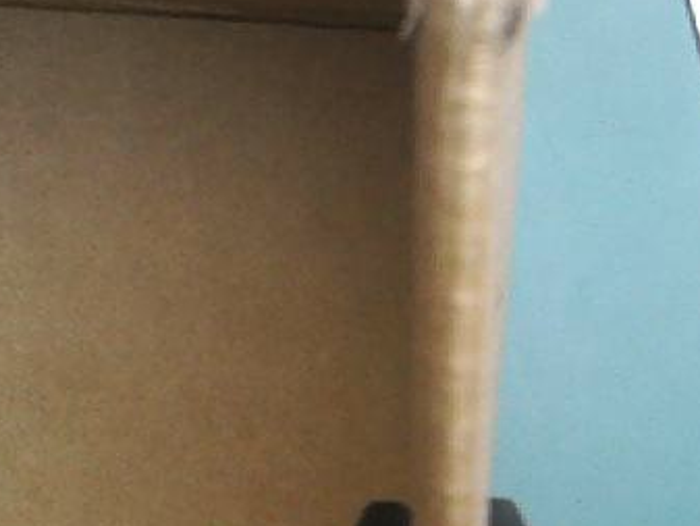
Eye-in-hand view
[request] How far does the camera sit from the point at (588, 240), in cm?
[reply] 32.9cm from the camera.
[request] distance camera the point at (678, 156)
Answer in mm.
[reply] 334mm, roughly.
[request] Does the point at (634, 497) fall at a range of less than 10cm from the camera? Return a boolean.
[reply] false
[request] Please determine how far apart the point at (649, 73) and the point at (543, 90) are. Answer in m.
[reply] The distance is about 0.037m.
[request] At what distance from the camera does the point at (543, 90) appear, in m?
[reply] I'd say 0.334m.
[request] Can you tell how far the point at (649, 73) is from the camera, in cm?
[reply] Around 33.7cm.
